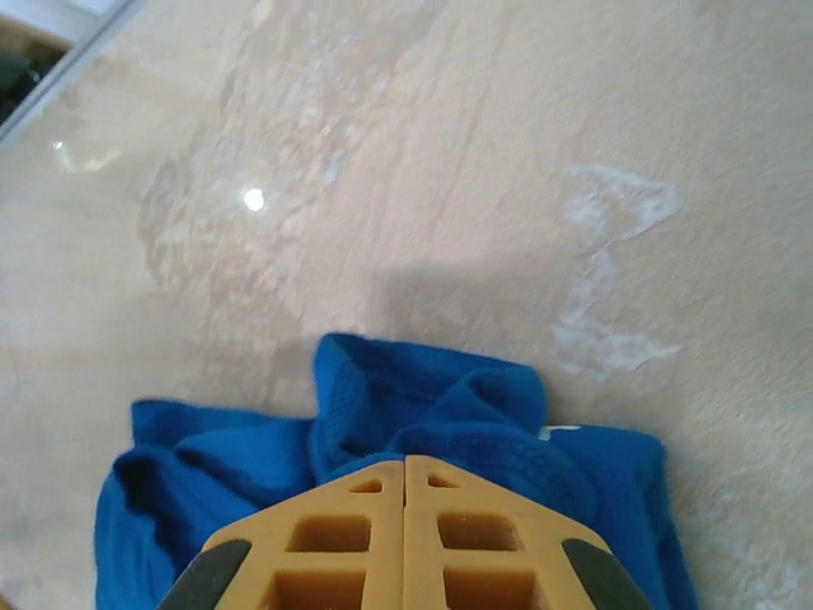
Does the cloth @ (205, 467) lie left or right of the jaws? Answer: left
How far away along the pointing direction is the cloth from the gripper fingertips? Round it. Answer: 7 cm
